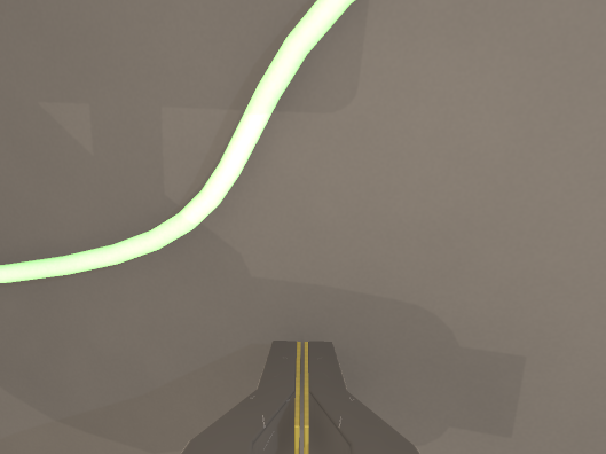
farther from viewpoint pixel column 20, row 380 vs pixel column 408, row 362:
pixel column 20, row 380
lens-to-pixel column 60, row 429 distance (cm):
13.3
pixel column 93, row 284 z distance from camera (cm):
11.4
